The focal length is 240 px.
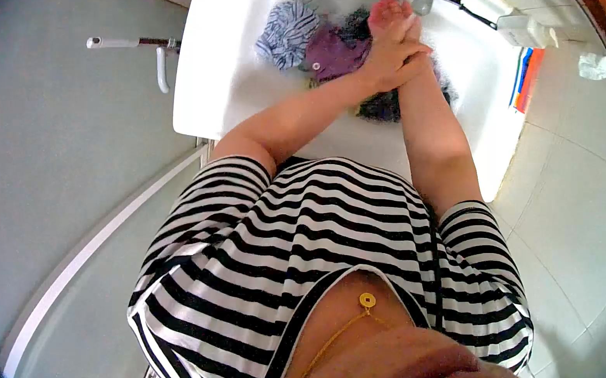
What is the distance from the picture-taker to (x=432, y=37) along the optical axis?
418 millimetres

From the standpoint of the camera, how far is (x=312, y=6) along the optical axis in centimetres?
38.5

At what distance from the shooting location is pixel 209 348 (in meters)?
0.123

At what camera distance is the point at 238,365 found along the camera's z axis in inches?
4.67

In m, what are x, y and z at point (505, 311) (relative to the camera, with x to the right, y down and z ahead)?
(0.171, 0.109, 0.128)

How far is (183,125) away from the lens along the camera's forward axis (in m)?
0.442

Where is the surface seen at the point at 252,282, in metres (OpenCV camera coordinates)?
(-0.037, 0.068, 0.163)

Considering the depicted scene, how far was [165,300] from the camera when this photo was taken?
0.132 meters

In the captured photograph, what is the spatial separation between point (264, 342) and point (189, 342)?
0.172 feet

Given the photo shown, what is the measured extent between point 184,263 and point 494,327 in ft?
0.827

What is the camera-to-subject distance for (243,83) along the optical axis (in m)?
0.459

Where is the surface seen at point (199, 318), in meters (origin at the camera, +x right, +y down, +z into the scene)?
(-0.070, 0.087, 0.132)

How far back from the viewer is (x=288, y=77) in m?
0.478

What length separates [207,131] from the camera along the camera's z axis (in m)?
0.451
